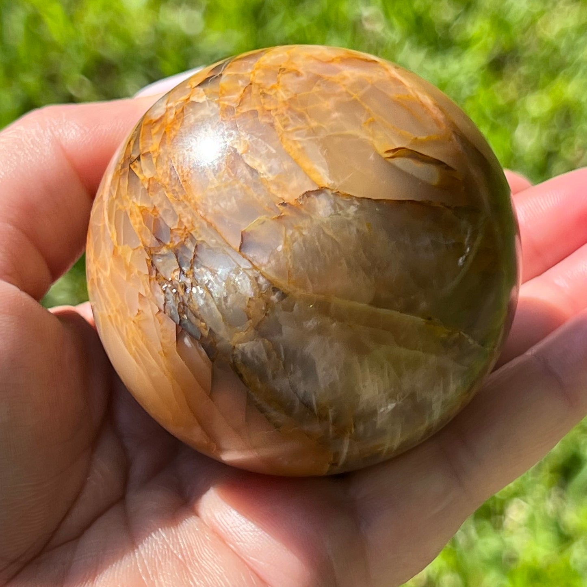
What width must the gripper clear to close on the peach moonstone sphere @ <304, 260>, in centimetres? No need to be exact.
6 cm.
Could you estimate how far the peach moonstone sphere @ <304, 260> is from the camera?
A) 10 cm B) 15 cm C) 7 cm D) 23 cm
B
